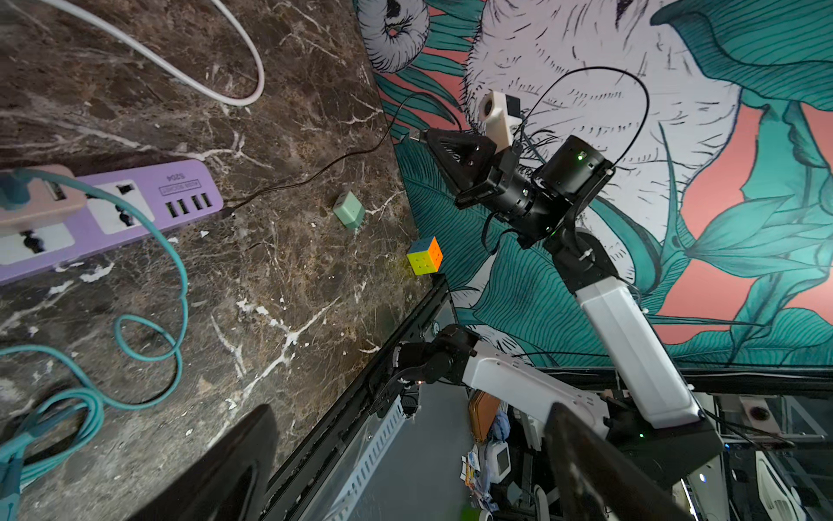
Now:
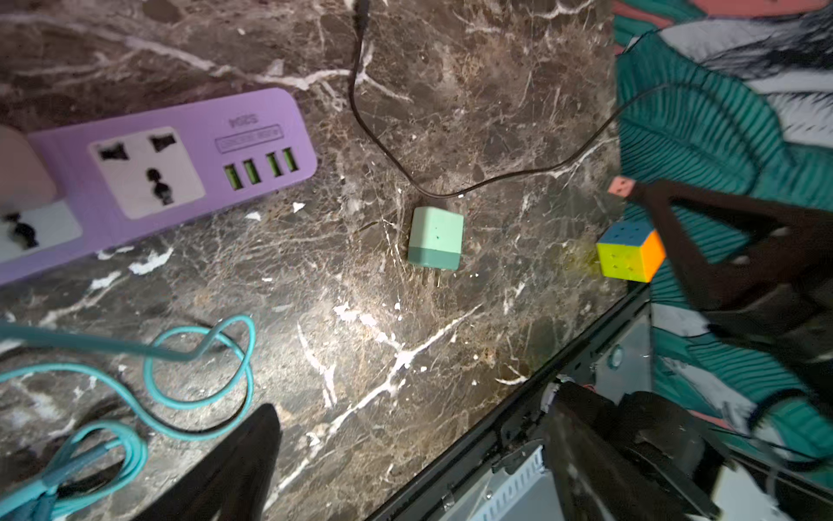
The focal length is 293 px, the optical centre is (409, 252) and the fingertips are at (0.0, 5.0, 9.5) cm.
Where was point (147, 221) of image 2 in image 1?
[116, 236]
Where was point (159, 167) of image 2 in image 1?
[123, 204]
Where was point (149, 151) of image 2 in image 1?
[117, 194]
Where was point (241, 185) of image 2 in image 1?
[176, 214]
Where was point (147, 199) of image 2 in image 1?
[116, 223]
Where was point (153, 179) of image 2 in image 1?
[120, 210]
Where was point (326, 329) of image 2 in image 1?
[232, 318]
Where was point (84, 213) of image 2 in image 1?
[76, 230]
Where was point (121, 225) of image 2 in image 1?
[100, 238]
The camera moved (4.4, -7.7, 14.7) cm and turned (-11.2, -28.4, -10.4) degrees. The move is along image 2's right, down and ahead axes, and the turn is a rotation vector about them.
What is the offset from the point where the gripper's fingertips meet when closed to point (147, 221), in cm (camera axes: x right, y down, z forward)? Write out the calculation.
Same point in image 1: (116, 236)
Lens distortion: small
With the camera's turn undone = (116, 236) rotated by (11.2, 28.4, 10.4) degrees = (326, 159)
Parallax in x = 326 - 147 = 179 px
Pixels from centre = 326 - 409 = -83 px
Depth = (focal length · move right - pixels from centre · move ahead) / parallax = (293 · 4.4 - (-83) · 14.7) / 179 = (1289.2 - (-1220.1)) / 179 = 2509.3 / 179 = 14.0 cm
Right of the camera = (x - centre x) · depth / focal length = (147 - 409) · 14.0 / 293 = -12.5 cm
Down from the camera = (y - centre y) · depth / focal length = (221 - 252) · 14.0 / 293 = -1.5 cm
Offset = (right, down, depth) - fingertips = (-12.5, -1.5, 14.0) - (0.0, 5.0, 9.5) = (-12.5, -6.5, 4.5) cm
Would the fingertips close on that exact spot? no
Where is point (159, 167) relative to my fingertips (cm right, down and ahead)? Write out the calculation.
Same point in image 1: (123, 204)
Lens distortion: small
With the camera's turn undone = (123, 204) rotated by (11.2, 28.4, 10.4) degrees = (331, 133)
Parallax in x = 331 - 159 = 172 px
Pixels from centre = 331 - 409 = -78 px
Depth = (focal length · move right - pixels from centre · move ahead) / parallax = (293 · 4.4 - (-78) · 14.7) / 172 = (1289.2 - (-1146.6)) / 172 = 2435.8 / 172 = 14.2 cm
Right of the camera ≈ -12.2 cm
Down from the camera ≈ -3.9 cm
Offset = (right, down, depth) - fingertips = (-12.2, -3.9, 14.2) - (0.0, 5.0, 9.5) = (-12.2, -8.9, 4.7) cm
Would the fingertips close on that exact spot? no
